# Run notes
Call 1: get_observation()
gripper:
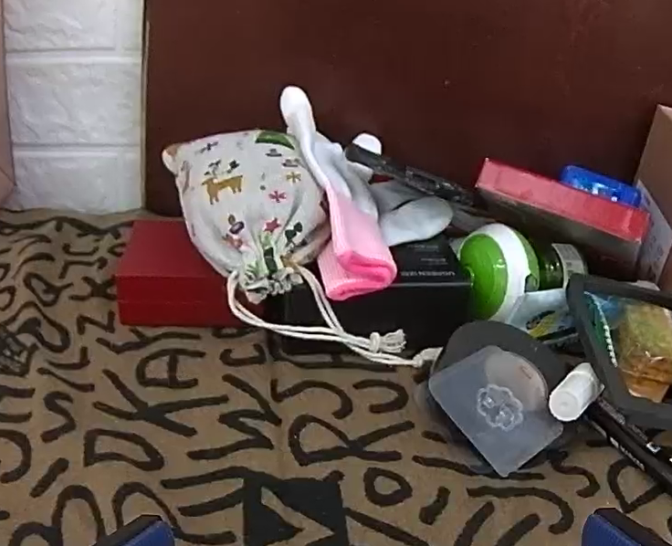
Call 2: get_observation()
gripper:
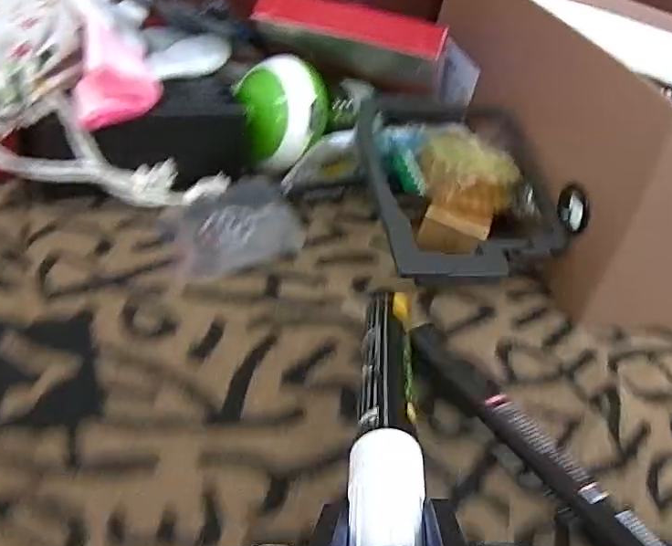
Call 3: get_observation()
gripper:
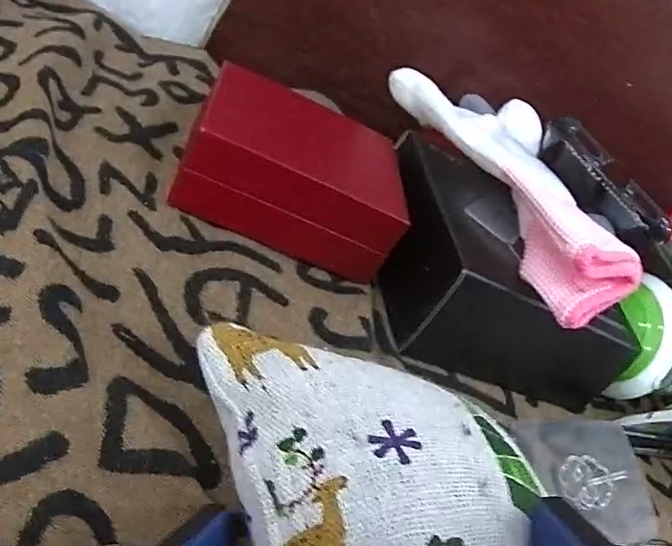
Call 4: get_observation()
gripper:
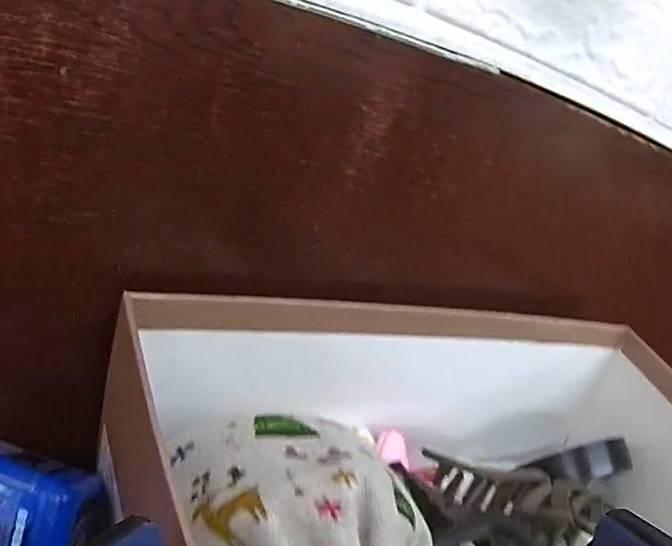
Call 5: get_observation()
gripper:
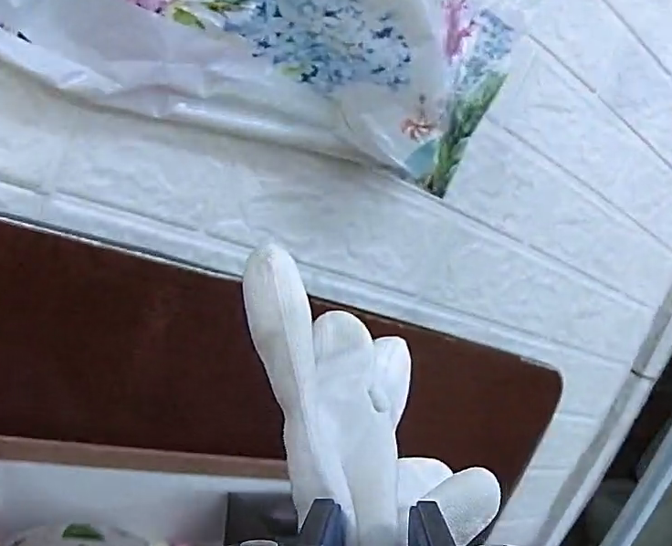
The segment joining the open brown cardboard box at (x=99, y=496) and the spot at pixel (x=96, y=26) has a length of 27.3 centimetres.
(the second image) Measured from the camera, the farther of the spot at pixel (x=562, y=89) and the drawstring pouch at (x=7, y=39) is the spot at pixel (x=562, y=89).
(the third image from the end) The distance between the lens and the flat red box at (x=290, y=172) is 23.2 centimetres.
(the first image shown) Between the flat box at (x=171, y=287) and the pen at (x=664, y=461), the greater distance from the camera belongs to the flat box.
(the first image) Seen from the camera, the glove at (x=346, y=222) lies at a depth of 34.5 centimetres.
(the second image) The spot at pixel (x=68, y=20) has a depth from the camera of 28.7 centimetres.
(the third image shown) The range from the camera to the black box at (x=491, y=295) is 23.5 centimetres.
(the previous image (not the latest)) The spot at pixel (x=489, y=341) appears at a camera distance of 34.8 centimetres.
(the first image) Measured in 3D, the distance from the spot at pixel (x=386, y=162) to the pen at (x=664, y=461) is 21.5 centimetres.
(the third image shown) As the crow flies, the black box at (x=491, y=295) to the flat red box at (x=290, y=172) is 8.2 centimetres.
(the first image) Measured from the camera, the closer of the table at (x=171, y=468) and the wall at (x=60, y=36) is the table.
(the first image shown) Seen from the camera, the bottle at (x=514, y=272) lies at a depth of 37.8 centimetres.
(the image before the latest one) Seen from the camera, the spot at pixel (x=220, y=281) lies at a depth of 28.0 centimetres.
